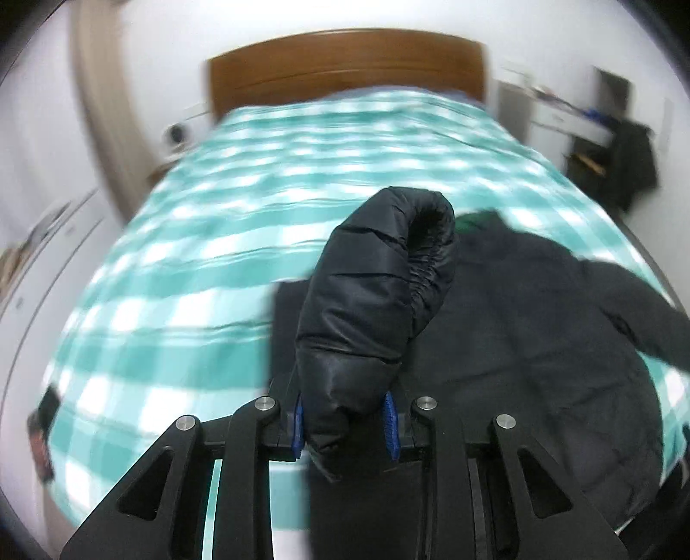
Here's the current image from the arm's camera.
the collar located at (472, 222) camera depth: 45cm
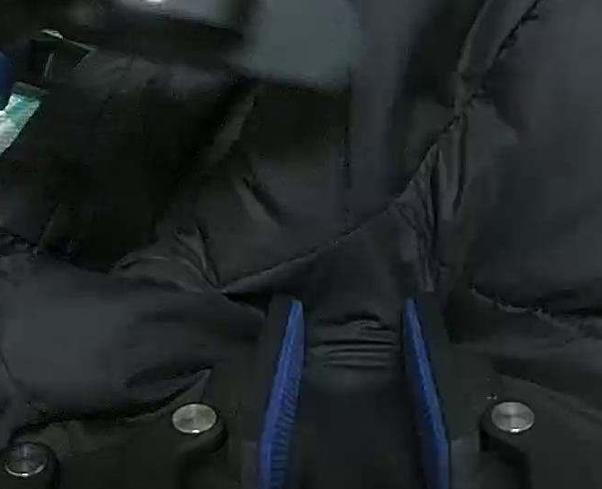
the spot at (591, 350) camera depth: 12cm
